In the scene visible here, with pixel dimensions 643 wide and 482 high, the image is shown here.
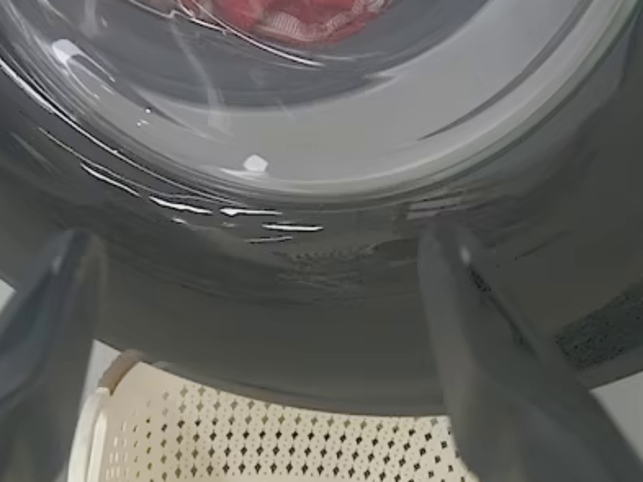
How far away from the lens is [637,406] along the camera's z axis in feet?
2.59

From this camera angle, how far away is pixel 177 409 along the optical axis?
0.59m

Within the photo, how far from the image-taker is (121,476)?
563 millimetres

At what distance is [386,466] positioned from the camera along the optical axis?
65.1 centimetres

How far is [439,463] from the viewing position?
639 millimetres
